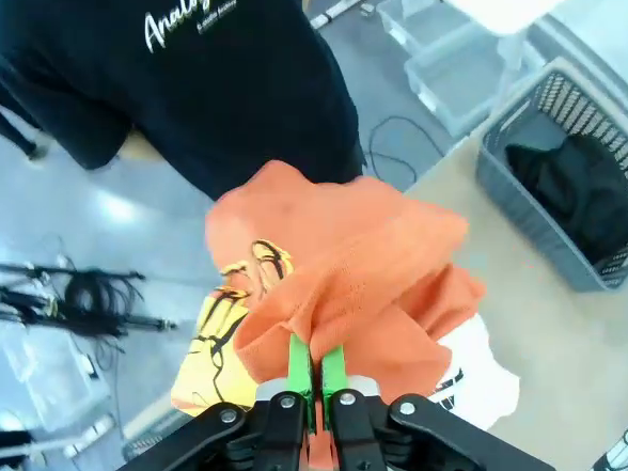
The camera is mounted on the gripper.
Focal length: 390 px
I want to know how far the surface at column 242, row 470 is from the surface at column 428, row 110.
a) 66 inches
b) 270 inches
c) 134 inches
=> a)
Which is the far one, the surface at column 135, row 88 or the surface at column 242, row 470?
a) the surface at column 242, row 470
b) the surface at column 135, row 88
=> b)
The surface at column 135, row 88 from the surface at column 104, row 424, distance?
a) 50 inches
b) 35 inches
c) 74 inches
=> c)
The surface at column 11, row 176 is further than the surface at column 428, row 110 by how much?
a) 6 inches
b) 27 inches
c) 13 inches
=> b)
